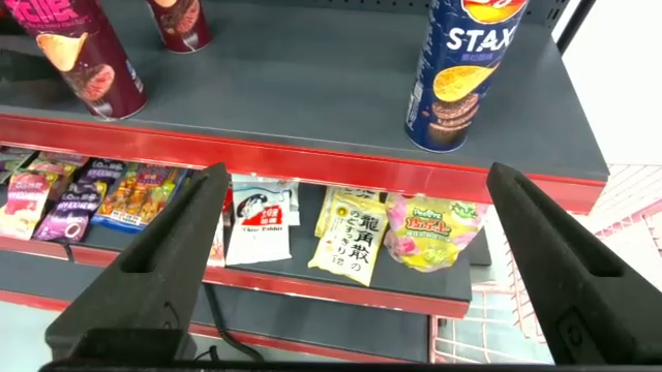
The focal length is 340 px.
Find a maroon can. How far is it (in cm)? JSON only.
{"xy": [67, 24], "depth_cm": 28.9}
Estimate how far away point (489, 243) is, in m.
1.287
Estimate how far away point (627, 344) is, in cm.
6.3
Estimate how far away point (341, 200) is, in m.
0.766
